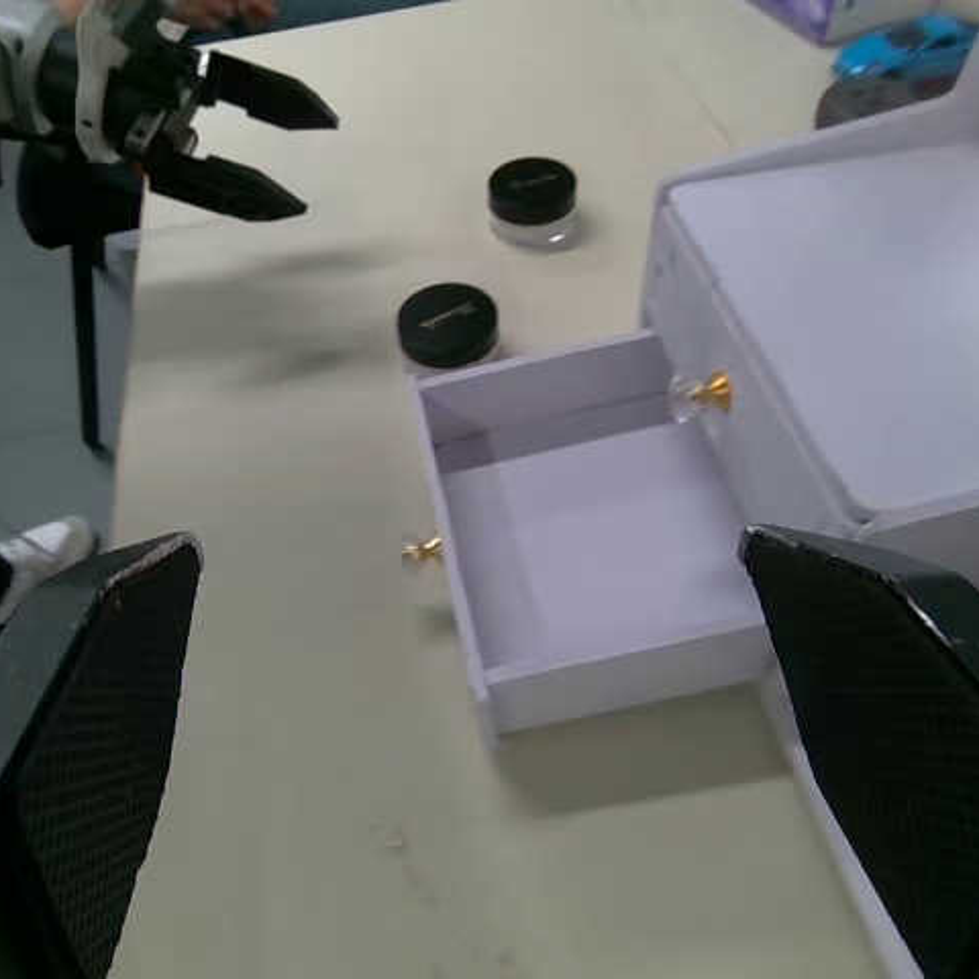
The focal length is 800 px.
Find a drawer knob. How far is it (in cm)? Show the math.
Pixel: (694, 398)
Endpoints: (669, 401), (730, 387)
Span in pixels = √((730 - 669)² + (401 - 387)²) = 63 px
Real span ≈ 2.1 cm
Distance from the camera = focal length × real span / span in pixels = 800 × 2.1 / 63 = 26.7 cm
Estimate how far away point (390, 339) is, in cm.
43.7
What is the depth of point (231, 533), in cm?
37.3
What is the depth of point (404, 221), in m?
0.498
